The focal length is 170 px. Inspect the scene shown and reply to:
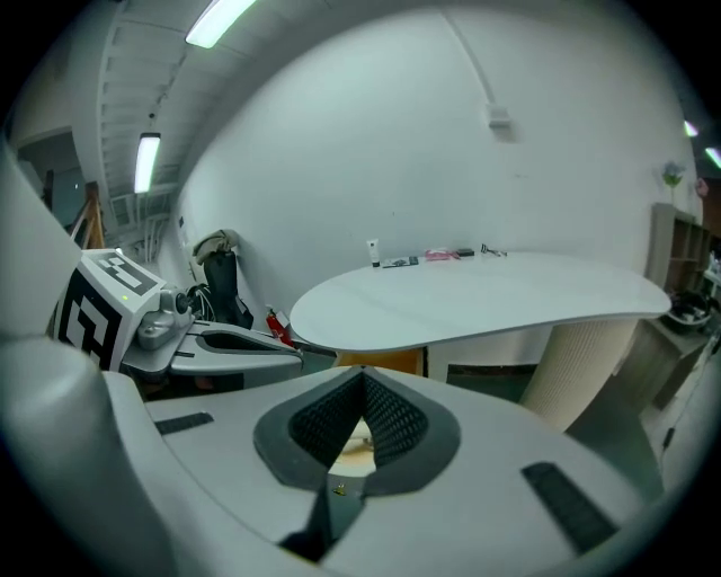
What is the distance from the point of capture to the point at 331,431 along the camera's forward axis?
0.072 metres

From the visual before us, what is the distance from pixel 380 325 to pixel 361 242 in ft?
1.930

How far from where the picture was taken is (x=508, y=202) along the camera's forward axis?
50.6 cm

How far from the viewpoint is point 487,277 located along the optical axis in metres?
0.406

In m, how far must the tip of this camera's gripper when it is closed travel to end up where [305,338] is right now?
0.239

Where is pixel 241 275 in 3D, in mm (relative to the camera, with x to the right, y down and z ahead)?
(-1149, -99, 1418)

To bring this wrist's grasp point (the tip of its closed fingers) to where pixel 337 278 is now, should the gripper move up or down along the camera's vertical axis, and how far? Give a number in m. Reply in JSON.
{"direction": "up", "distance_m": 0.081}

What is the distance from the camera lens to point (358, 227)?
803 mm

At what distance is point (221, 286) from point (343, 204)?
1.110m

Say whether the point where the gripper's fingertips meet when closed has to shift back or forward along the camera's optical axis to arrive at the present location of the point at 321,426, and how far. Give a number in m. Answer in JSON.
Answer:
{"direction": "back", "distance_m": 0.040}

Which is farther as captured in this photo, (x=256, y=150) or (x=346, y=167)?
(x=256, y=150)

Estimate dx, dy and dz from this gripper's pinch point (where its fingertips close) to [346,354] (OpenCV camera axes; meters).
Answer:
(-0.040, 0.141, 0.356)

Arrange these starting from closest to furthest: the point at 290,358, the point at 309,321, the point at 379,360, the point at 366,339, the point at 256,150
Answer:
the point at 290,358, the point at 366,339, the point at 309,321, the point at 379,360, the point at 256,150

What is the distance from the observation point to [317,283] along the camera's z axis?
104.9cm

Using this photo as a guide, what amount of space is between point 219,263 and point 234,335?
1.358 m

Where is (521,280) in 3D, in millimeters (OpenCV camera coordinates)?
(410, -15, 349)

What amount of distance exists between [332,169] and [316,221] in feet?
0.934

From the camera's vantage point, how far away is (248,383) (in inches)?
4.00

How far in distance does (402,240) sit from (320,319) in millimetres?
538

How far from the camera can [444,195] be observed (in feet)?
1.983

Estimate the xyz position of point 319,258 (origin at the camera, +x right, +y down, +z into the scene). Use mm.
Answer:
(-253, -159, 969)

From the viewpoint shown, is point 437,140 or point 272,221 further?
point 272,221

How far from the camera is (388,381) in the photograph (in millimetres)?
87

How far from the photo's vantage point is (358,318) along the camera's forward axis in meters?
0.356

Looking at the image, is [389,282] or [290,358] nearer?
[290,358]

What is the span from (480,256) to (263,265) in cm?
138.6

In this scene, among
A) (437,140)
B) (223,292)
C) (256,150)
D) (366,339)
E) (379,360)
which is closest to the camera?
(366,339)
